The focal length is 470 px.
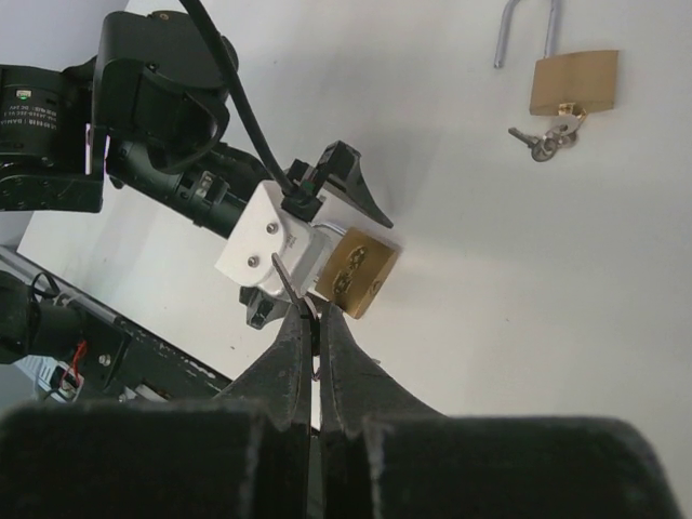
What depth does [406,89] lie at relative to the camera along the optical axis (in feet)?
1.466

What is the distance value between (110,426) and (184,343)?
1.608 ft

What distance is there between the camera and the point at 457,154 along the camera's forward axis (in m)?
0.404

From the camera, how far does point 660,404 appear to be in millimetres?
296

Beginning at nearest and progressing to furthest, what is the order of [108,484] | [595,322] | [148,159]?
[108,484] → [148,159] → [595,322]

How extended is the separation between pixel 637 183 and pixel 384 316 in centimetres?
20.9

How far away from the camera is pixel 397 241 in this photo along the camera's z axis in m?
0.408

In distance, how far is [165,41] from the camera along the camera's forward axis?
0.236m

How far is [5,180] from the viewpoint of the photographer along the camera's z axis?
0.257 meters

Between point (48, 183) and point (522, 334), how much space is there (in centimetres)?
32.9

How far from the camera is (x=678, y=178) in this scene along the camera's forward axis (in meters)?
0.325

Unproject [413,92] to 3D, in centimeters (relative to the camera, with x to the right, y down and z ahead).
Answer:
(6.3, -15.7, 44.1)

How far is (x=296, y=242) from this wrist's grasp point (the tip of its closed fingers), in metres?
0.091

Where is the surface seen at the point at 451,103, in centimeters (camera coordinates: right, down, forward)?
(9.3, -13.9, 42.0)

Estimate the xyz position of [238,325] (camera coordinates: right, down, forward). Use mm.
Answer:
(-108, 67, 462)

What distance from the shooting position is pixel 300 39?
0.533 meters

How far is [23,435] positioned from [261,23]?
62.8cm

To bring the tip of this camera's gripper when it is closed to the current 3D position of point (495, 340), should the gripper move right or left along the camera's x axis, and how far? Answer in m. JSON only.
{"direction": "right", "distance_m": 0.120}

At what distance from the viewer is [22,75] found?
0.260 metres

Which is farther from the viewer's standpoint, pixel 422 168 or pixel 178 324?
pixel 178 324

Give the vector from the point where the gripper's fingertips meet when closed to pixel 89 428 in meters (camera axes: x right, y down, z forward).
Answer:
(-0.008, -0.005, -0.118)

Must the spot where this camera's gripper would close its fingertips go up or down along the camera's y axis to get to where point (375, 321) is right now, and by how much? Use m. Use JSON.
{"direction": "down", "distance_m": 0.036}

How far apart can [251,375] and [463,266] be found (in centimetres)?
30.9

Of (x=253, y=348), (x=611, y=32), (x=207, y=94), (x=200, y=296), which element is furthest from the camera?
(x=200, y=296)

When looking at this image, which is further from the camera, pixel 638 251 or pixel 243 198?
pixel 638 251

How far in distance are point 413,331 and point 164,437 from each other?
0.358 metres

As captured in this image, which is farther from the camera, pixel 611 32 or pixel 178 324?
pixel 178 324
